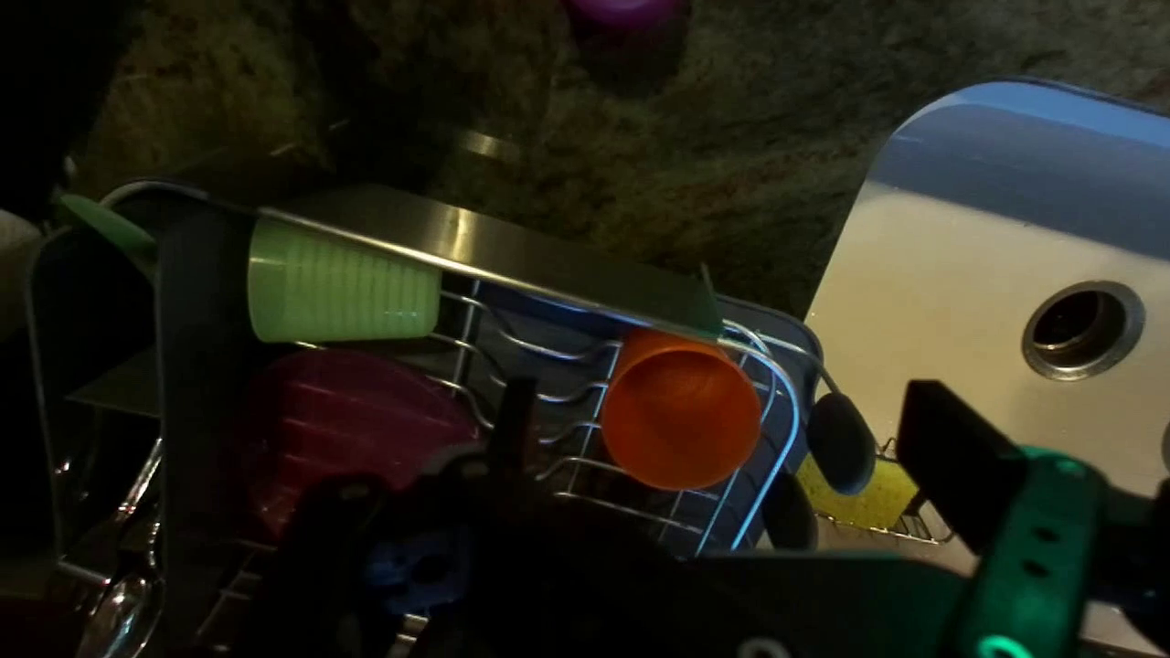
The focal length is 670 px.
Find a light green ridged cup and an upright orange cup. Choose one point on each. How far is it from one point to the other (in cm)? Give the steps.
Light green ridged cup: at (342, 284), depth: about 32.5 cm
Upright orange cup: at (680, 415), depth: about 36.2 cm
Offset in the image plane: about 18.2 cm
Depth offset = 36.2 - 32.5 = 3.7 cm
Straight-line distance = sqrt(offset in the image plane^2 + depth offset^2) = sqrt(18.2^2 + 3.7^2) = 18.6 cm
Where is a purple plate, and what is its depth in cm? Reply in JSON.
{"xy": [357, 412], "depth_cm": 43.3}
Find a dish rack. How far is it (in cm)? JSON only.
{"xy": [548, 354], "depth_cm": 42.9}
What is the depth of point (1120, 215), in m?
0.602
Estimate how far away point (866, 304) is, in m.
0.664
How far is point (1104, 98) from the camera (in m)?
0.374
